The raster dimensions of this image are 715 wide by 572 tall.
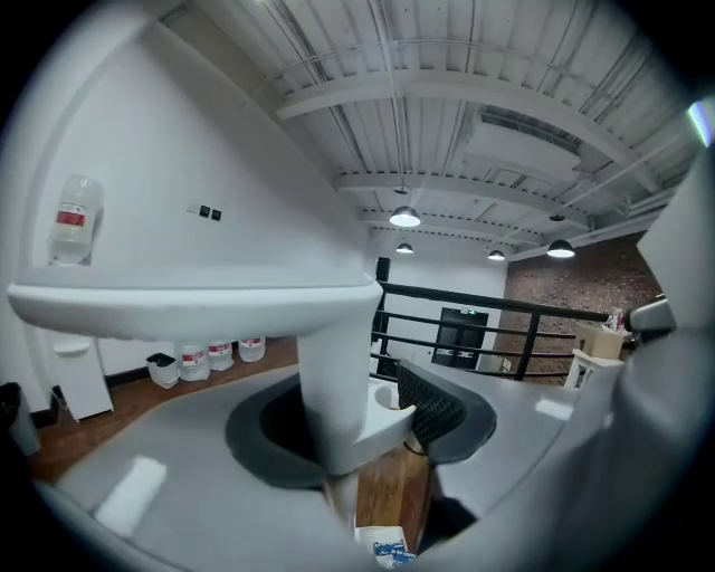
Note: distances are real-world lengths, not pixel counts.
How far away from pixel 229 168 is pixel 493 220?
5.557 meters

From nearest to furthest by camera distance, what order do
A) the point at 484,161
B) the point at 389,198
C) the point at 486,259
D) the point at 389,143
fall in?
the point at 484,161
the point at 389,143
the point at 389,198
the point at 486,259

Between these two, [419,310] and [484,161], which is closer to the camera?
[484,161]

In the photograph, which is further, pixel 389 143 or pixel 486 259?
pixel 486 259

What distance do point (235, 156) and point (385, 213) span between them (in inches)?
167.85

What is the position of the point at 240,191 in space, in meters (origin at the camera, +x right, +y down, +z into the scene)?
(-1.168, -0.912, 1.379)

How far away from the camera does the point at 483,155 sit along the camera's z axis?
1484mm

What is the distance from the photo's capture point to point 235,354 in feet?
4.876

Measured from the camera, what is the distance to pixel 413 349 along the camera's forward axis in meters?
5.596

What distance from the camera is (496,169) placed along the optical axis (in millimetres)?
1954

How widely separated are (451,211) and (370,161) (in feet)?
8.618

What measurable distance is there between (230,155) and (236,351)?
6.540ft

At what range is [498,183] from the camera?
2264 mm

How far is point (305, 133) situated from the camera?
1.921 meters

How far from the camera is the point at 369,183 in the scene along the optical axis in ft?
9.678

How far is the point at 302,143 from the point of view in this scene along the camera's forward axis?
6.365 feet

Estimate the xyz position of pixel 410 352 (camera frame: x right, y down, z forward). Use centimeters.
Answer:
(189.3, 250.0, 560.9)

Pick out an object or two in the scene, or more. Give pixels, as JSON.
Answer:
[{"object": "handle", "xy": [202, 296]}, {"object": "scraps", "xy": [388, 549]}]
